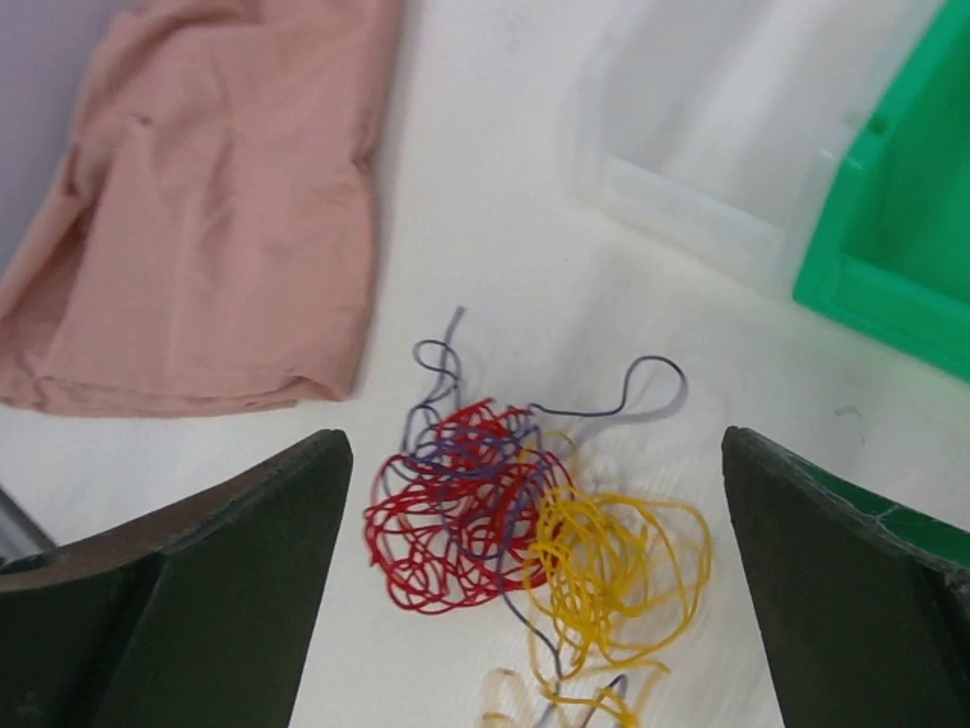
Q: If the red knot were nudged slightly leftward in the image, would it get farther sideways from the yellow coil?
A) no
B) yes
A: B
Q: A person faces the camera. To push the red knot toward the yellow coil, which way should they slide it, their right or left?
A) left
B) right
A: A
